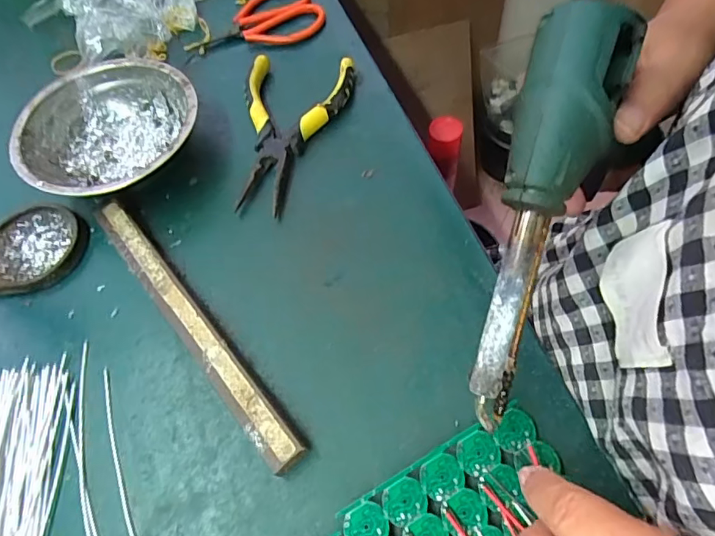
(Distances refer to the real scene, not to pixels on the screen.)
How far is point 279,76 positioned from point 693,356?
354 millimetres

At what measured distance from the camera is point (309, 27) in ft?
1.384

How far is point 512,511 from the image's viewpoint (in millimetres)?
235

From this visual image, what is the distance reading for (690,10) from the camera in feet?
0.848

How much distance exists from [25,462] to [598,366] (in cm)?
30.9

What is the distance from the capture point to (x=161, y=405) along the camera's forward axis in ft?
0.926

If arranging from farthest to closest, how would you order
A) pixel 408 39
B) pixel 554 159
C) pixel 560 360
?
pixel 408 39
pixel 560 360
pixel 554 159

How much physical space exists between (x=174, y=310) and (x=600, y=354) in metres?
0.238

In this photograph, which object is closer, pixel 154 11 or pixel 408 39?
pixel 154 11

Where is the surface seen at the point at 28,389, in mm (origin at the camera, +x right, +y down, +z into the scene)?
(-195, 72, 288)

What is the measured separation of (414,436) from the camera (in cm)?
26.3

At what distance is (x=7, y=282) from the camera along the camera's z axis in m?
0.317

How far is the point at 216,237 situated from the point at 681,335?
0.272 metres

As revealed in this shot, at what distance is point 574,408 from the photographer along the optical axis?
264 millimetres

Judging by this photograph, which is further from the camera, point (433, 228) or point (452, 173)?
point (452, 173)

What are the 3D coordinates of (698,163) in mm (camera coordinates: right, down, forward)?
(133, -41, 190)

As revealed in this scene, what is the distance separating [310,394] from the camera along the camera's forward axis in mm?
279

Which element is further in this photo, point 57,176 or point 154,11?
point 154,11

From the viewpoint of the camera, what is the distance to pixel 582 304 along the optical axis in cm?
25.0

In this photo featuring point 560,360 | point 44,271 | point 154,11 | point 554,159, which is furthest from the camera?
point 154,11

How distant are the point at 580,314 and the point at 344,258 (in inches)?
5.73

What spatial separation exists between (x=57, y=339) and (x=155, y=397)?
0.079m

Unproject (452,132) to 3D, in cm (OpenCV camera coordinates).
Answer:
(17.2, -24.6, 87.7)
